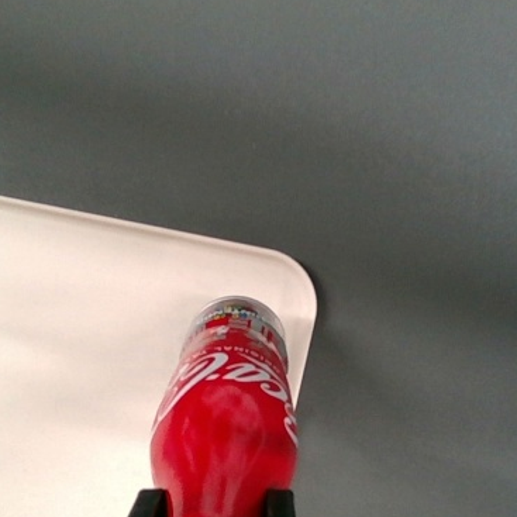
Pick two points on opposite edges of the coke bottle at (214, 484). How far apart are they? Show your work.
Actual size ~ 3.9 cm
Edges: (154, 482), (287, 487)
Apparent size = sqrt((287 - 154)**2 + (487 - 482)**2) = 133 px
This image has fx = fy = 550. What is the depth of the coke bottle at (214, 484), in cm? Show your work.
Depth = focal length * actual size / apparent size = 550 * 3.9 / 133 = 16.1 cm
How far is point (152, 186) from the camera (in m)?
0.34
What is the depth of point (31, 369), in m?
0.36
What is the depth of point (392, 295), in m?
0.34
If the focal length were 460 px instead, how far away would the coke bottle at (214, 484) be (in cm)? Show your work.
Depth = focal length * actual size / apparent size = 460 * 3.9 / 133 = 13.5 cm
